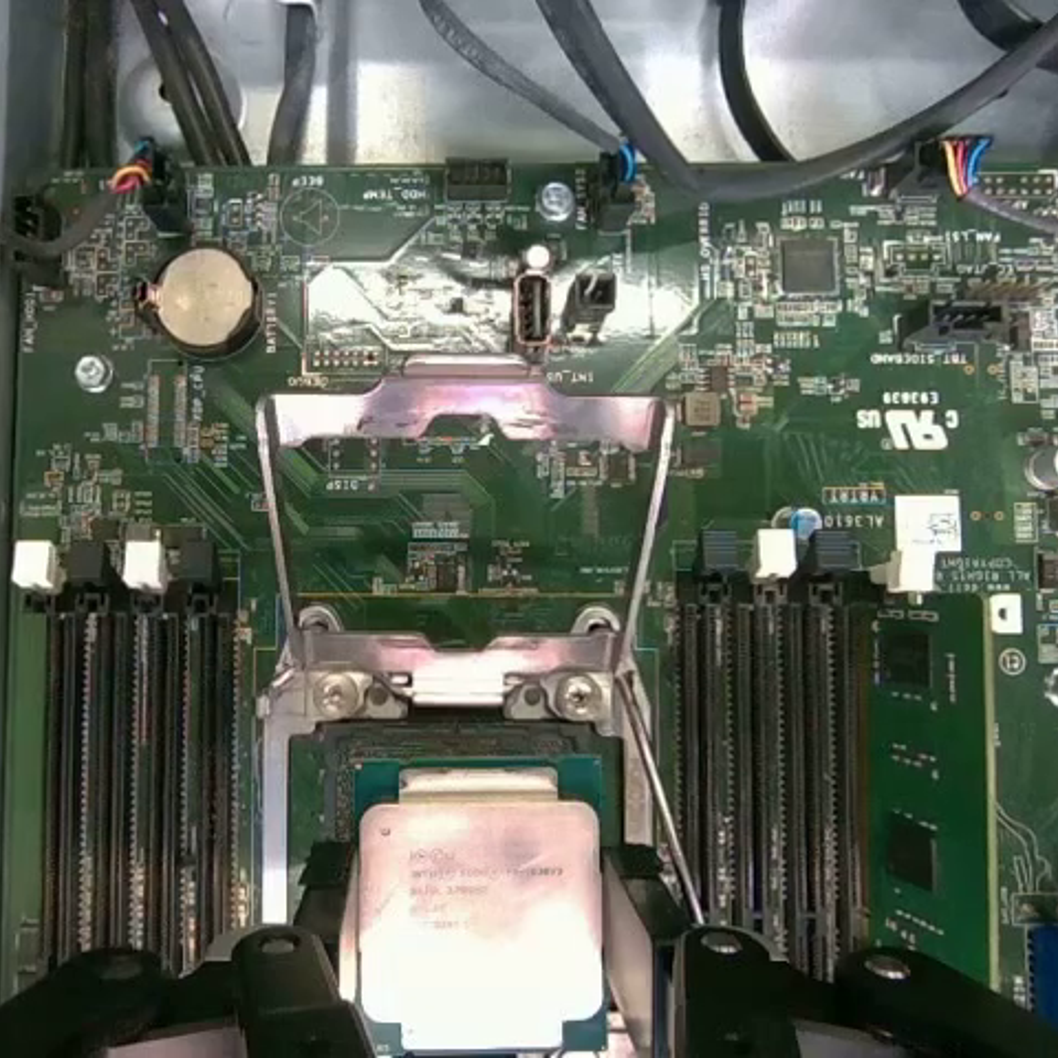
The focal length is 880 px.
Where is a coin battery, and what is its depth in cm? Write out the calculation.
Pixel: (208, 298)
Endpoints: (164, 262), (247, 345)
Apparent span = √((247 − 164)² + (345 − 262)²) = 117 px
True span ≈ 2.3 cm
Depth = focal length × true span / apparent span = 880 × 2.3 / 117 = 17.3 cm
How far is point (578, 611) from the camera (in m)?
0.173
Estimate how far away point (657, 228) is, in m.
0.179
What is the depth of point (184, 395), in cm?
17.8
